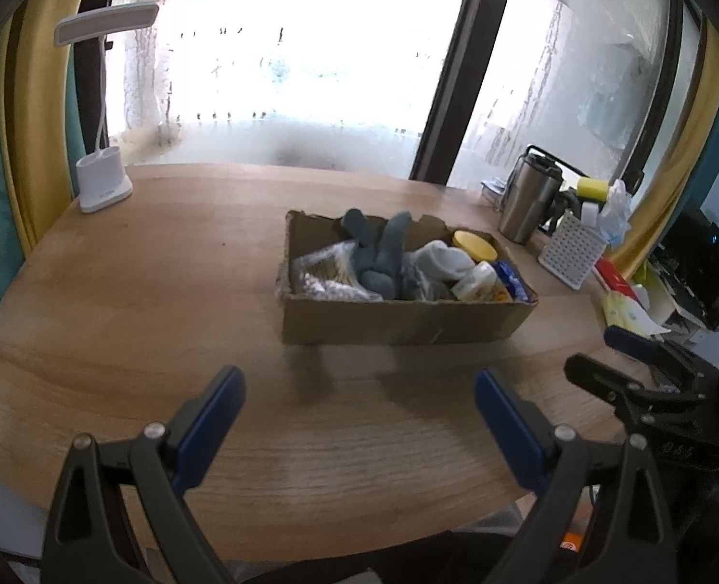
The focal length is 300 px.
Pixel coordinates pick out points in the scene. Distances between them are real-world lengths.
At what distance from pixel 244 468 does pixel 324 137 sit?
23.83 inches

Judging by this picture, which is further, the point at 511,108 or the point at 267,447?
the point at 511,108

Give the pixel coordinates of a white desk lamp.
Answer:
(102, 185)

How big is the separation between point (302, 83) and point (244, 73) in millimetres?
120

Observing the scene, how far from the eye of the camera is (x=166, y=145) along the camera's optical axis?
485mm

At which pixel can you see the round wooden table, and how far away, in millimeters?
(143, 315), 236 millimeters

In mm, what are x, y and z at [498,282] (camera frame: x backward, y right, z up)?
(-279, 142, 10)

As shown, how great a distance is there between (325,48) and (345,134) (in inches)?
7.95

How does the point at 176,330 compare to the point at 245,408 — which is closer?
the point at 245,408

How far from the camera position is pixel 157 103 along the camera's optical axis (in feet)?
1.348

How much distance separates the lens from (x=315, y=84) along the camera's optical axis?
478mm

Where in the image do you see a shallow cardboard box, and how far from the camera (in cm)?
[407,320], 25.3 cm

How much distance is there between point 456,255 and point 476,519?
24.8 cm

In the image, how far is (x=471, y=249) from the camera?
0.312m

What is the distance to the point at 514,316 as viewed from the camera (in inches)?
11.22

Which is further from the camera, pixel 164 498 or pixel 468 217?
pixel 468 217

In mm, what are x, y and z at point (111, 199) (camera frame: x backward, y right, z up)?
(-334, -400, 149)

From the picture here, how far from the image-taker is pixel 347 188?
0.514 m

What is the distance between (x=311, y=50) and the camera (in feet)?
1.379

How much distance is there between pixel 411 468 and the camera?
0.203 meters
